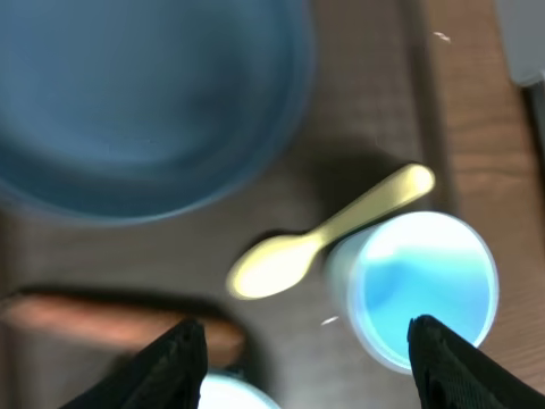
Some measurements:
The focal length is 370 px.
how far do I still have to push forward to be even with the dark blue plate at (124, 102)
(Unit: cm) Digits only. 17
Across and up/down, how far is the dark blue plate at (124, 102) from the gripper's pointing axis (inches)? left 5 / up 1
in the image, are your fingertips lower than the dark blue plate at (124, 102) yes
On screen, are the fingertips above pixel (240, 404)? yes
